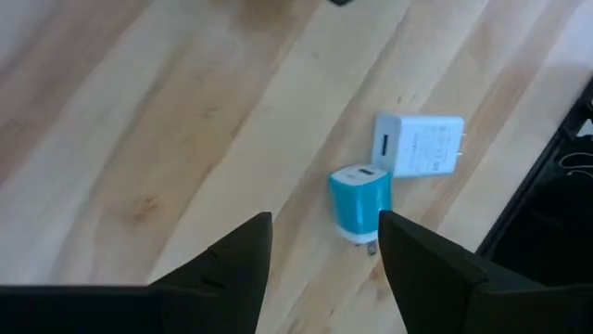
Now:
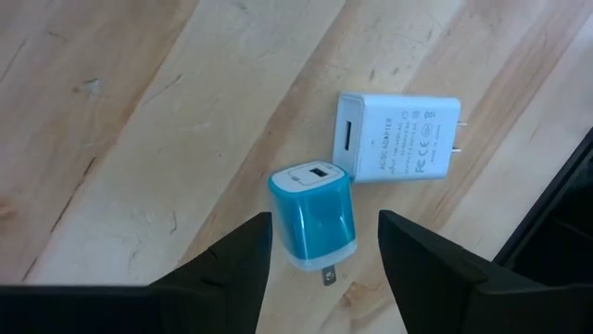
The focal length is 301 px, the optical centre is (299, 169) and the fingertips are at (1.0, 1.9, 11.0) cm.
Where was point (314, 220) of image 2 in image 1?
[367, 205]
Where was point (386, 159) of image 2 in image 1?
[414, 161]
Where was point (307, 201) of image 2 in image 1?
[359, 192]
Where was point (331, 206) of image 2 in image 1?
[376, 195]
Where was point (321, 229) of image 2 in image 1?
[370, 211]
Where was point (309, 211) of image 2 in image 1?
[364, 198]
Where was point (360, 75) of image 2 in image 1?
[391, 101]
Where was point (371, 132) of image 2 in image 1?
[404, 142]
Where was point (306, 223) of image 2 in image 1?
[361, 207]
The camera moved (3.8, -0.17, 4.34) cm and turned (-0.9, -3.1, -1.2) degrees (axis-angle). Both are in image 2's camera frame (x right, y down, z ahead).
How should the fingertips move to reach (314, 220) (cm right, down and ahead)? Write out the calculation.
Match in image 1: (367, 205)
Lens distortion: small
Without the rotation = (367, 205) rotated by (0.9, 3.1, 1.2) degrees = (383, 202)
Disparity in x = 383 − 314 = 69 px
Pixels from centre = 383 − 299 = 84 px
Depth = (focal length × move right − pixels from centre × move ahead) ÷ disparity = (301 × 3.8 − 84 × 4.34) ÷ 69 = (1143.8 − 364.56) ÷ 69 = 779.24 ÷ 69 = 11.3 cm
Right of the camera = (x − centre x) × depth ÷ focal length = (314 − 299) × 11.3 ÷ 301 = 0.6 cm
Down from the camera = (y − centre y) × depth ÷ focal length = (220 − 169) × 11.3 ÷ 301 = 1.9 cm
Offset = (right, down, depth) − fingertips = (0.6, 1.9, 11.3) − (1.0, 1.9, 11.0) = (-0.4, 0.0, 0.3) cm
Between the fingers? yes
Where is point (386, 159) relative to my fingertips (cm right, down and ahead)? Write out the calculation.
Match in image 1: (414, 161)
Lens distortion: small
Without the rotation = (414, 161) rotated by (0.9, 3.1, 1.2) degrees = (433, 159)
Disparity in x = 433 − 386 = 47 px
Pixels from centre = 433 − 299 = 134 px
Depth = (focal length × move right − pixels from centre × move ahead) ÷ disparity = (301 × 3.8 − 134 × 4.34) ÷ 47 = (1143.8 − 581.56) ÷ 47 = 562.24 ÷ 47 = 12.0 cm
Right of the camera = (x − centre x) × depth ÷ focal length = (386 − 299) × 12.0 ÷ 301 = 3.5 cm
Down from the camera = (y − centre y) × depth ÷ focal length = (159 − 169) × 12.0 ÷ 301 = -0.4 cm
Offset = (right, down, depth) − fingertips = (3.5, -0.4, 12.0) − (1.0, 1.9, 11.0) = (2.5, -2.3, 1.0) cm
Between the fingers? no
